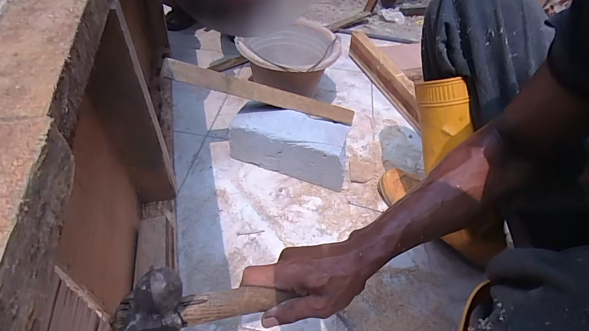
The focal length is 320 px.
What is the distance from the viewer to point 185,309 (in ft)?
0.887

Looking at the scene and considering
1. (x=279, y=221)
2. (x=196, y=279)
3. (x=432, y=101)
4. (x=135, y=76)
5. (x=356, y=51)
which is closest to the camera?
(x=135, y=76)

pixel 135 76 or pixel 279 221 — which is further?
pixel 279 221

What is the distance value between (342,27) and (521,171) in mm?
1018

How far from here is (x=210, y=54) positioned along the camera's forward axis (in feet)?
3.407

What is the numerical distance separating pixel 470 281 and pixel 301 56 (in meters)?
0.682

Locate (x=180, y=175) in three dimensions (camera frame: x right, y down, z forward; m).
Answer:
(-0.239, 0.020, 0.674)

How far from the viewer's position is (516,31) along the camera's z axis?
1.327 feet

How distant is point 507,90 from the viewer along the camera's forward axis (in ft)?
1.361

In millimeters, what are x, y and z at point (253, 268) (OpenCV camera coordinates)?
(-40, 102, 319)

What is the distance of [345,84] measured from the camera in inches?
38.18

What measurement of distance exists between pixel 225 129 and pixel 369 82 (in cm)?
48.0

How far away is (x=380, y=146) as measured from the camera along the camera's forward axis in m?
0.794

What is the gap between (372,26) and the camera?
4.262 ft

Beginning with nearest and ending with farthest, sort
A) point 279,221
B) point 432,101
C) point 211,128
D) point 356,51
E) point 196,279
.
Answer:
point 432,101 → point 196,279 → point 279,221 → point 211,128 → point 356,51

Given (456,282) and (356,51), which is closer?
(456,282)

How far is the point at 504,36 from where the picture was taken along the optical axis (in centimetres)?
40.6

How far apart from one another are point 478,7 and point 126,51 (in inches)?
17.48

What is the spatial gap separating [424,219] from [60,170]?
1.054 ft

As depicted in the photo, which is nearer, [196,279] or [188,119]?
[196,279]

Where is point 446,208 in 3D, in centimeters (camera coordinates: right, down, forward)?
(16.3, 4.7, 34.8)

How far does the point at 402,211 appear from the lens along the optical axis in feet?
1.154

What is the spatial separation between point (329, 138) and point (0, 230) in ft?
1.841
